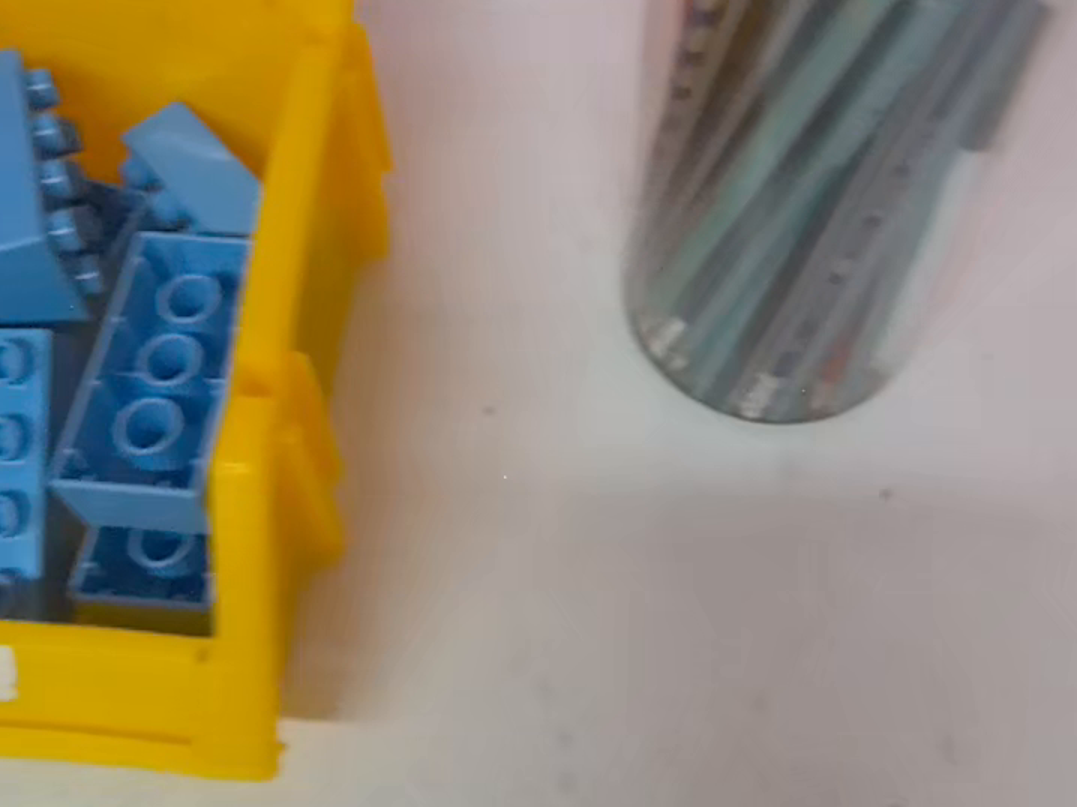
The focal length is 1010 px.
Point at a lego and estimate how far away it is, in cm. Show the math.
Position in the image: (140, 420)
Opposite edges: (125, 526), (172, 233)
Span in pixels = sqrt((172 - 125)**2 + (526 - 233)**2) = 297 px
Physical span ~ 7.0 cm
Depth = focal length * physical span / span in pixels = 1010 * 7.0 / 297 = 23.8 cm
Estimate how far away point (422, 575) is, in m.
0.253
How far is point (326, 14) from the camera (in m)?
0.241
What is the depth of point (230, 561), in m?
0.188
